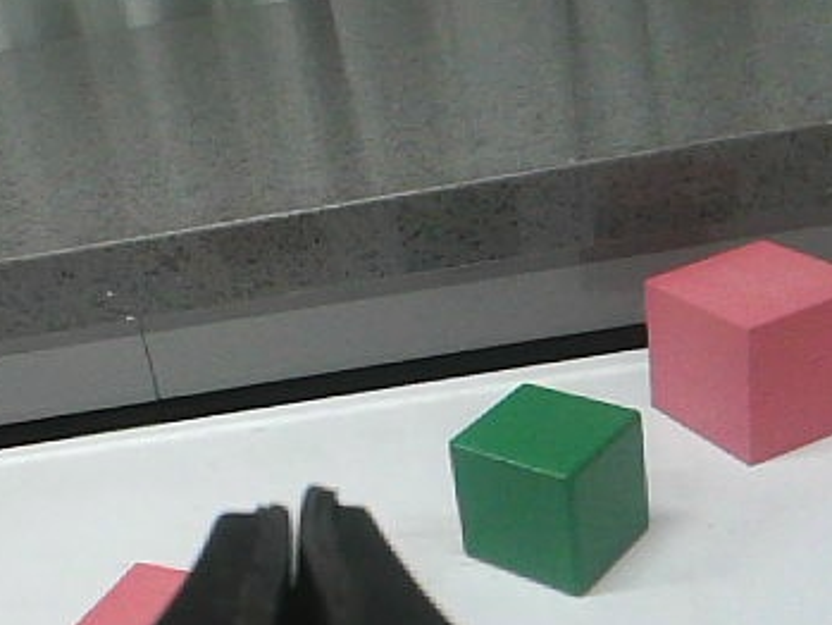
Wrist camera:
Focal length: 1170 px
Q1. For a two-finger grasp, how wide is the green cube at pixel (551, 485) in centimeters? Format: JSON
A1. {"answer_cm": 7.4}

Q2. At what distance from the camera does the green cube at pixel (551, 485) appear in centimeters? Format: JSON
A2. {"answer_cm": 38.8}

